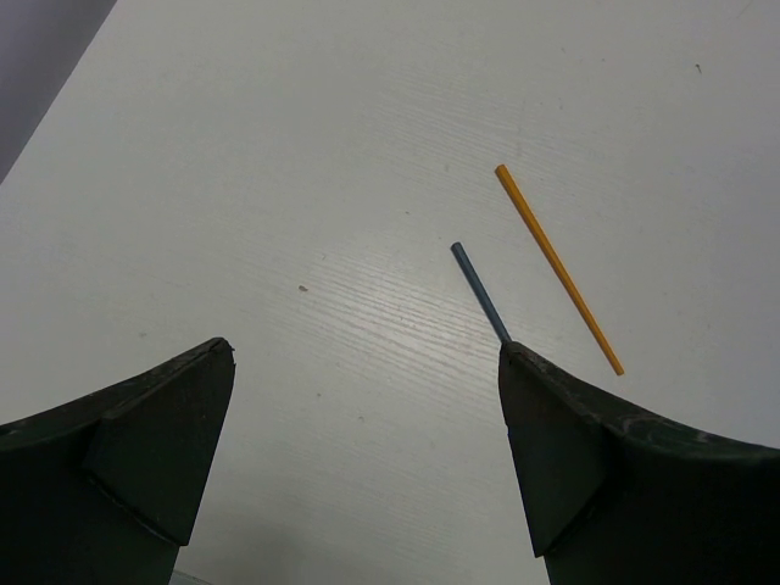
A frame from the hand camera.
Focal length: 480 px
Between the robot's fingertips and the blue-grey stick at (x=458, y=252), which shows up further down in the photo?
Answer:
the robot's fingertips
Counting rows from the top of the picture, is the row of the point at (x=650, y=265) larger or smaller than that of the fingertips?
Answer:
smaller
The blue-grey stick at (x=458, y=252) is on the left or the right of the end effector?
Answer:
right
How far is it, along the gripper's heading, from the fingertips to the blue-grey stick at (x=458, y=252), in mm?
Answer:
182
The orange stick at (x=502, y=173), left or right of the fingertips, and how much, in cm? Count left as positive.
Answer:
-10.3
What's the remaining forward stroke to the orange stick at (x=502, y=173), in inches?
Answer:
9.6
